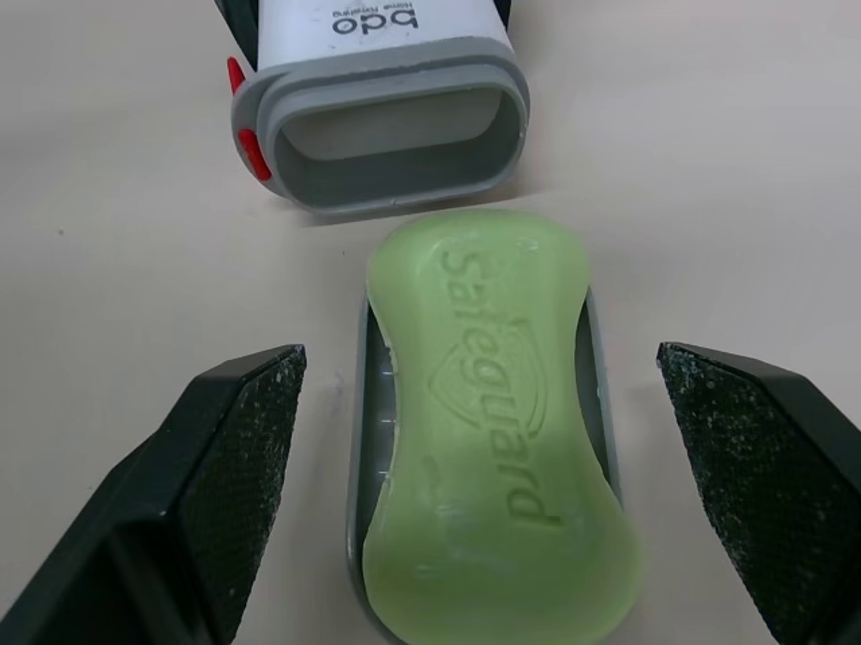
In a mirrored, selfie-style preview of this shot, which way from the green soap bar is the grey lid: right or left?
=> right
If a wiper moved leftward across the whole photo, which would it pass later, the grey lid or the green soap bar?
=> the grey lid
In a top-to-bottom list of what's in the photo, would the green soap bar be placed ahead of the grey lid?
=> no
